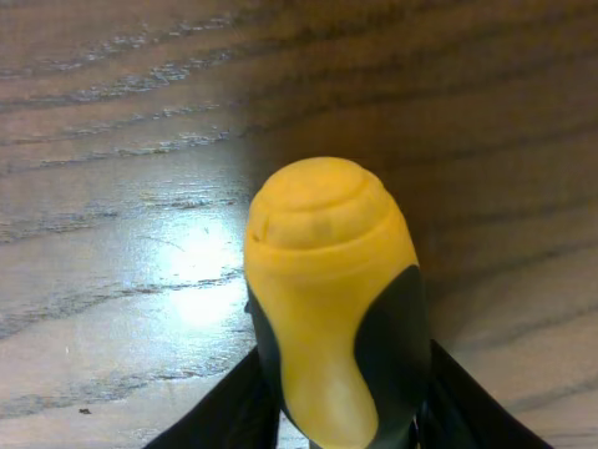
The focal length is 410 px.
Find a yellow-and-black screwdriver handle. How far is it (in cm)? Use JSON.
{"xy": [330, 261], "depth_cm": 6.6}
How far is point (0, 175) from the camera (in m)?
0.077
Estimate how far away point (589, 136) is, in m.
0.074
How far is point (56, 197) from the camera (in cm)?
7.9
